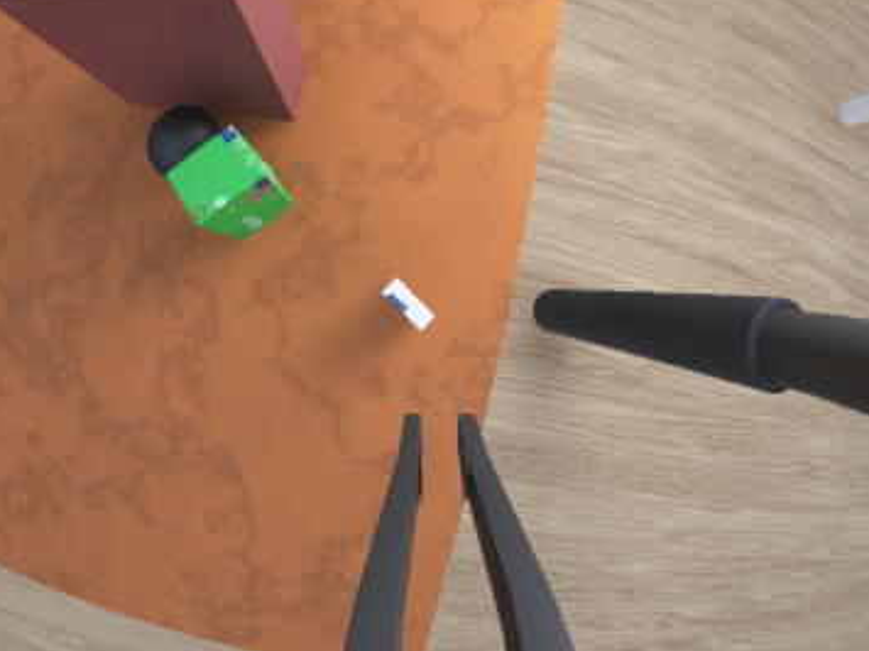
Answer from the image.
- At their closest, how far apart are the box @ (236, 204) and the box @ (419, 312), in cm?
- 9.2 centimetres.
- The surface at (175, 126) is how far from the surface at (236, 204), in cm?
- 9.3 centimetres.
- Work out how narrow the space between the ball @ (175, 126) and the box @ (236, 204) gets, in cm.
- 1.7 centimetres.
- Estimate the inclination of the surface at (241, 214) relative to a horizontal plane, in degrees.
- 90 deg.
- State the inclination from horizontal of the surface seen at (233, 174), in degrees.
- 1 deg.
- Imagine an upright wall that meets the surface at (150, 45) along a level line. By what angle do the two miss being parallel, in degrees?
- 0 deg.
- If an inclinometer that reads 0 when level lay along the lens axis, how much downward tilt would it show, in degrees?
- 82 deg.
